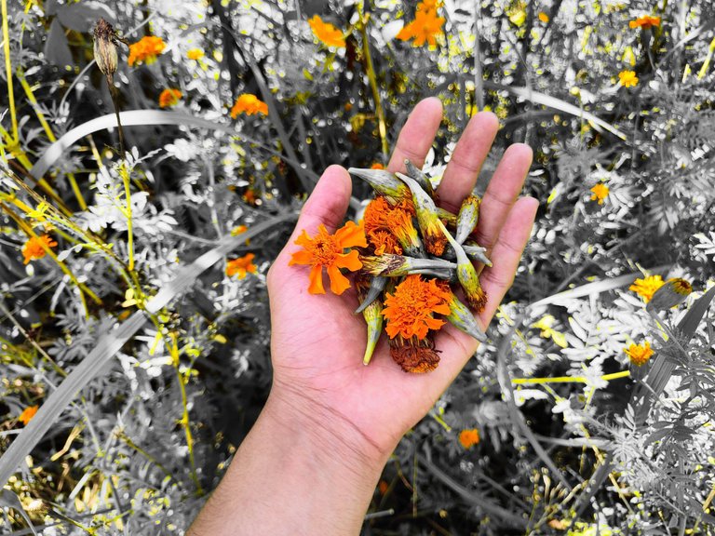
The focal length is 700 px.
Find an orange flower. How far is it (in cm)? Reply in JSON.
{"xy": [330, 256], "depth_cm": 30.8}
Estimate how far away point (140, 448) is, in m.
0.353
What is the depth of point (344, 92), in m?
0.454
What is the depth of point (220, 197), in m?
0.399
